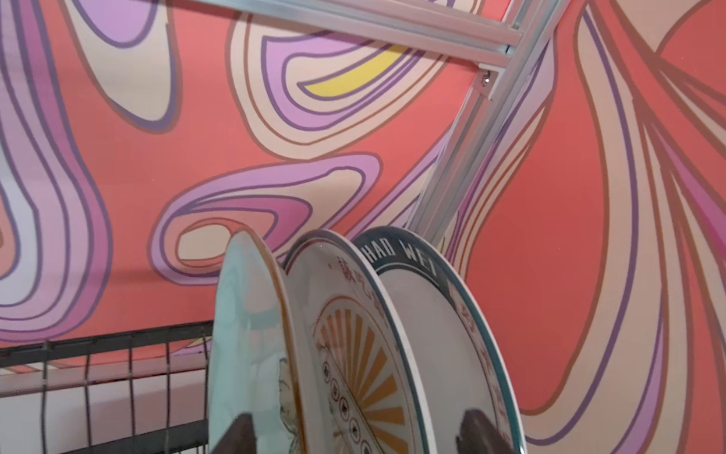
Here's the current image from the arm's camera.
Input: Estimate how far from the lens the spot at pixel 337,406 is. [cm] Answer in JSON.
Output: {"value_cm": 24.0}
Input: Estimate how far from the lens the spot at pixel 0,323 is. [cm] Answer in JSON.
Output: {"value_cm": 42.6}
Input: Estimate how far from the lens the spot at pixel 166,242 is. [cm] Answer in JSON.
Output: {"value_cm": 42.9}
